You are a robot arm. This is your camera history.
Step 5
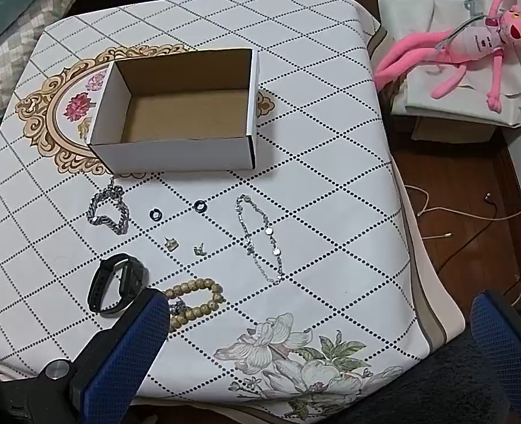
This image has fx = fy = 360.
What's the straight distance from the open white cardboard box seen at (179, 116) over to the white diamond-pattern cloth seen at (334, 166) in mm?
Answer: 203 millimetres
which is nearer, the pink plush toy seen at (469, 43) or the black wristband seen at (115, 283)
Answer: the black wristband
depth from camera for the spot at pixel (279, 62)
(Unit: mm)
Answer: 460 millimetres
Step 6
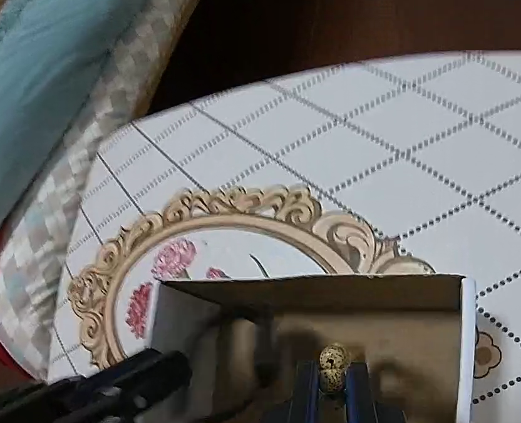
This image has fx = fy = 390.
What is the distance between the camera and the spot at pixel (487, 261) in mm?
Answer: 207 millimetres
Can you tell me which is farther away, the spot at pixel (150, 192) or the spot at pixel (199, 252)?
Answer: the spot at pixel (150, 192)
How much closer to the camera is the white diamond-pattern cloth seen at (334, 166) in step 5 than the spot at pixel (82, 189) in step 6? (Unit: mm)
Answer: 96 millimetres
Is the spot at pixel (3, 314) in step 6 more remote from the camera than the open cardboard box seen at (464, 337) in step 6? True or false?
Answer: true
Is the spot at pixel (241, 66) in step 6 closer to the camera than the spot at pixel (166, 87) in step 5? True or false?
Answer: false
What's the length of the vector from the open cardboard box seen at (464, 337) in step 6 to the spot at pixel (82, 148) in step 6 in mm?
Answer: 527 millimetres
